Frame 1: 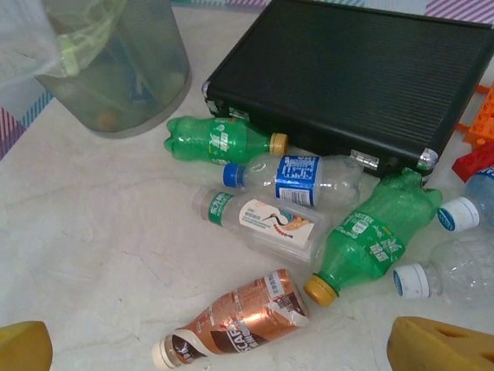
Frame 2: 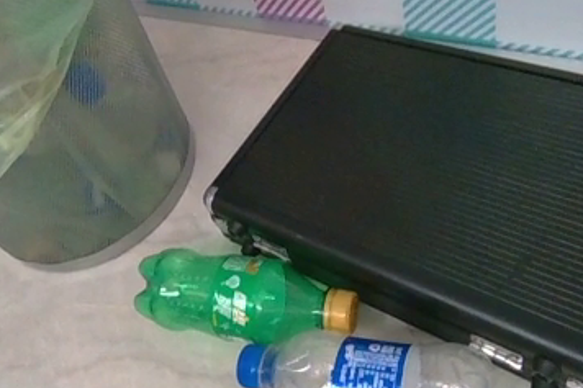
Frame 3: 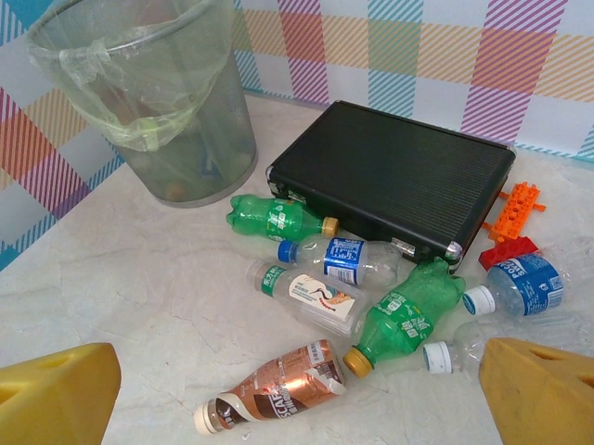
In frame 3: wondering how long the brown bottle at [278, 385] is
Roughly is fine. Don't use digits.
sixteen centimetres
